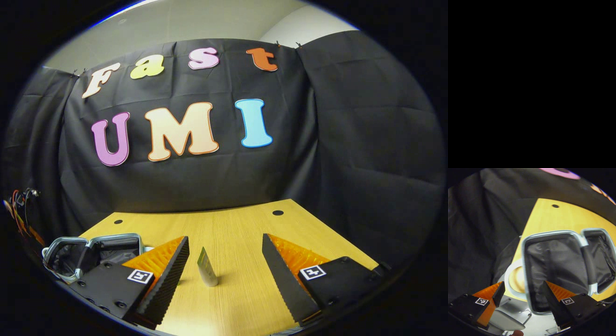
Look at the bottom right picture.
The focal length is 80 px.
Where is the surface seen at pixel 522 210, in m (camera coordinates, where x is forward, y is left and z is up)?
(0.642, 0.087, 0.468)

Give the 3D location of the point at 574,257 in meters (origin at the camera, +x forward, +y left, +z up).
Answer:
(0.222, -0.143, -0.021)

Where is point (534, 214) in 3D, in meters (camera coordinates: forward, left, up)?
(0.376, -0.020, 0.243)

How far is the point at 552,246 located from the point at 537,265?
8.7 centimetres

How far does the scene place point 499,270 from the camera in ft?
2.89

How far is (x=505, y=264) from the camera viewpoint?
97.7 centimetres

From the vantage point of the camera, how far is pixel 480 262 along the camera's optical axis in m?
0.58

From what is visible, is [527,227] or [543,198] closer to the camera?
[527,227]

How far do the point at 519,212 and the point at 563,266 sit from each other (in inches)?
28.08

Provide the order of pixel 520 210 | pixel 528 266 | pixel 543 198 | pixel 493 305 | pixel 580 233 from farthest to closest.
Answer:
1. pixel 520 210
2. pixel 543 198
3. pixel 580 233
4. pixel 528 266
5. pixel 493 305

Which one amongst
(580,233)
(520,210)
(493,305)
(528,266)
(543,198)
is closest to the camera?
(493,305)

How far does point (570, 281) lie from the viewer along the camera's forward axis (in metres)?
0.20

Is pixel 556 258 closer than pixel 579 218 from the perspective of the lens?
Yes

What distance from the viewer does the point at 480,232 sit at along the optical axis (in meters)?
0.49

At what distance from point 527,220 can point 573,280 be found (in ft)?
2.67

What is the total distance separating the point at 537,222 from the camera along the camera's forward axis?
0.35 meters

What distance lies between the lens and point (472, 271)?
48.6cm

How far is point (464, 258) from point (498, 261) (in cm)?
44.6

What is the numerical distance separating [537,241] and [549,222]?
6.91 inches

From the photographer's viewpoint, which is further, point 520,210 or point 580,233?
point 520,210

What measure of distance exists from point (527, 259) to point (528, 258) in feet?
0.04

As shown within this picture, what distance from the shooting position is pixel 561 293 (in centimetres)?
9.0

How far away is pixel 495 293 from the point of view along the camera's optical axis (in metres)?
0.08
